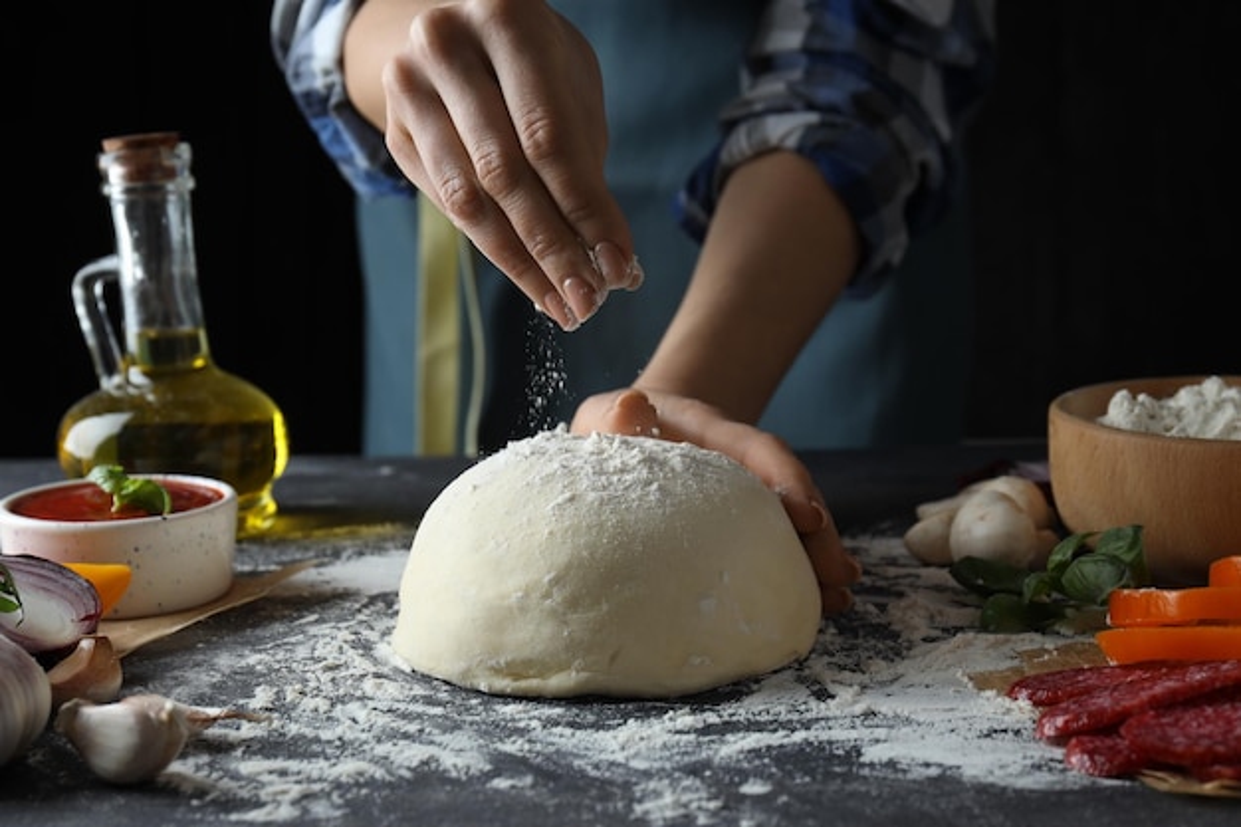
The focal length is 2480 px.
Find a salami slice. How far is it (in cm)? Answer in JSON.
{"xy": [1081, 681], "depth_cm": 96.5}
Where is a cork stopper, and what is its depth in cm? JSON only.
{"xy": [143, 157], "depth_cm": 119.1}
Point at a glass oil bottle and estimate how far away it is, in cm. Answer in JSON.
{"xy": [165, 348], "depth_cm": 121.5}
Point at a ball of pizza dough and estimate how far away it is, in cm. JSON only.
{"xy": [605, 572], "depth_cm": 99.1}
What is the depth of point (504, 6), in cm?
102.8
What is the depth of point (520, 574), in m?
0.999
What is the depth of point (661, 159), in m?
1.553
